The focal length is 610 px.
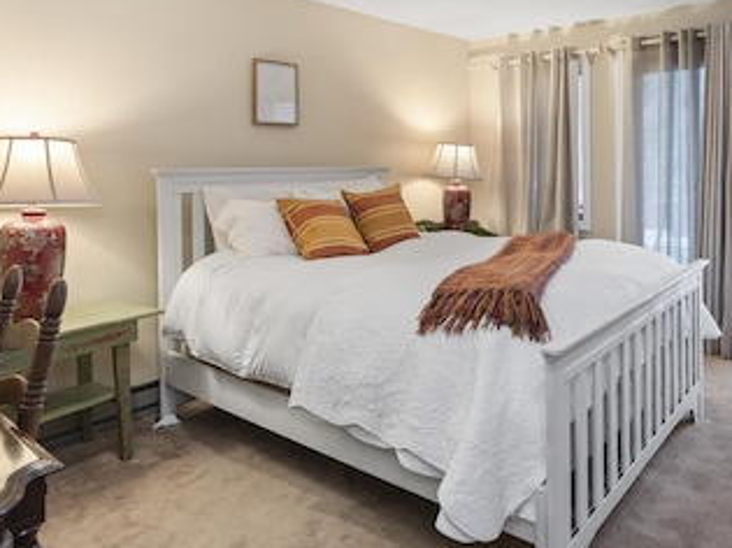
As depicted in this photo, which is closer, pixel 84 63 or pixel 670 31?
pixel 84 63

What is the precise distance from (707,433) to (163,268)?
2753 mm

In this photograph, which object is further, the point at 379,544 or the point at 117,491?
the point at 117,491

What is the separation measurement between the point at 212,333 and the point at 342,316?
0.85 metres

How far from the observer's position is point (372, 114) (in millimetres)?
4414

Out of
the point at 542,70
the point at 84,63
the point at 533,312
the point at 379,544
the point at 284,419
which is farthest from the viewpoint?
the point at 542,70

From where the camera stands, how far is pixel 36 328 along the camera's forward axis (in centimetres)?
164

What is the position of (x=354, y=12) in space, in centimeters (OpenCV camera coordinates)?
(-7, -186, 417)

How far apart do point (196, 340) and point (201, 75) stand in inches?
60.2

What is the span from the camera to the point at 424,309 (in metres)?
2.02

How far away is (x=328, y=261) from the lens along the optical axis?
2.88 metres

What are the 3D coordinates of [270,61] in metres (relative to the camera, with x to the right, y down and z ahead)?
(-0.57, -1.33, 3.77)

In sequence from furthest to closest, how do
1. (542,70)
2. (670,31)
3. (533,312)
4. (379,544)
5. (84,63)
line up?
(542,70)
(670,31)
(84,63)
(379,544)
(533,312)

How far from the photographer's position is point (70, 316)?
115 inches

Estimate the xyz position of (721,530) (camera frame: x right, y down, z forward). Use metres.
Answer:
(1.22, 0.87, 2.02)

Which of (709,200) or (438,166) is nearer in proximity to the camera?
(709,200)

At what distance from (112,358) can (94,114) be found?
1.19m

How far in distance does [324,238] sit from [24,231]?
1195 mm

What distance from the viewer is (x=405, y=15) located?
167 inches

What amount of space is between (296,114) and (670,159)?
2.58 m

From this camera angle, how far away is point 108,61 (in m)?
3.22

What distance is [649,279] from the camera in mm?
2326

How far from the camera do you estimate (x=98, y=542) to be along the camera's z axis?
94.1 inches
